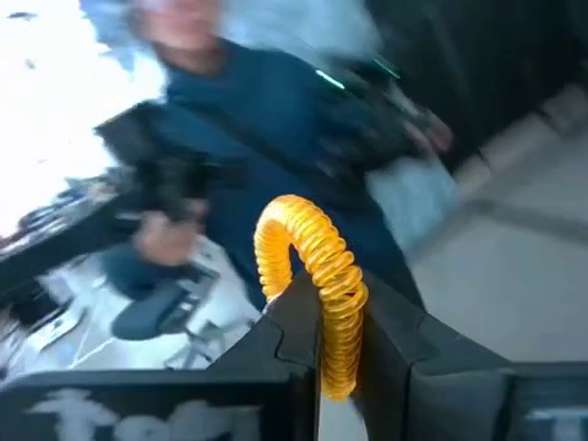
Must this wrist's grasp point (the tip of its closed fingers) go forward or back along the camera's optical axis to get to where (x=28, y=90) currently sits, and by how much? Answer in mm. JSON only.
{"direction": "forward", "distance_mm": 1807}

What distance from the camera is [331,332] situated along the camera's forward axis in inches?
3.25

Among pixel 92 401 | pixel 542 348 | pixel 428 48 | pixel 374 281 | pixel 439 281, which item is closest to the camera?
pixel 92 401

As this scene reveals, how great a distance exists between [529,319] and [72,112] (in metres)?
2.167

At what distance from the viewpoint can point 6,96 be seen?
1921mm

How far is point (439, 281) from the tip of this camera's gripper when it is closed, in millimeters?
1819

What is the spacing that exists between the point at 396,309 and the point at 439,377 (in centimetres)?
2.4

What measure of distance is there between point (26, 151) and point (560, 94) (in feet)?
9.807

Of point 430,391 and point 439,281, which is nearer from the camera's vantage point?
point 430,391

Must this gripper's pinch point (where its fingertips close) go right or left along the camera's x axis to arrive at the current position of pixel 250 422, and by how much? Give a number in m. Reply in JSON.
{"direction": "left", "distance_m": 0.017}

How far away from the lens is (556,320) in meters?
1.300

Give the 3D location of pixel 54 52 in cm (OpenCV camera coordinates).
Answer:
(-112.4, -79.2, 187.2)

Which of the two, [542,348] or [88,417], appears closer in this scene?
[88,417]

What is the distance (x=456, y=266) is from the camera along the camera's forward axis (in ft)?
5.938

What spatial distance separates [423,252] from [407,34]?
48.37 inches

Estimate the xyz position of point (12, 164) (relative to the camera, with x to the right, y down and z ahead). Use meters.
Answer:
(-1.404, -0.279, 1.999)

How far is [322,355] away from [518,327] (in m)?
1.539

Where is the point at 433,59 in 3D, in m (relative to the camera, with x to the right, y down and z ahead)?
(0.808, -0.936, 2.283)

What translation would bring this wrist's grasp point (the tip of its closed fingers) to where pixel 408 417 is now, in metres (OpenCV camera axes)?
(0.005, 0.013, -0.046)

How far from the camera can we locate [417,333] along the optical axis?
0.222ft

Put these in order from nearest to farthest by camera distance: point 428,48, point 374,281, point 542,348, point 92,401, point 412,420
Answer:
point 92,401
point 412,420
point 374,281
point 542,348
point 428,48

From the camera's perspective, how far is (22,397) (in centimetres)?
3.5

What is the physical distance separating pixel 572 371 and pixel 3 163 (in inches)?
97.36

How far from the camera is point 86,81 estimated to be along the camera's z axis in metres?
1.908

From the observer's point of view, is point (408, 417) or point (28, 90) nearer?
point (408, 417)

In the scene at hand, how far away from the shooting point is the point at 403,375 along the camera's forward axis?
0.063 m

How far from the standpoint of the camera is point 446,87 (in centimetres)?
235.5
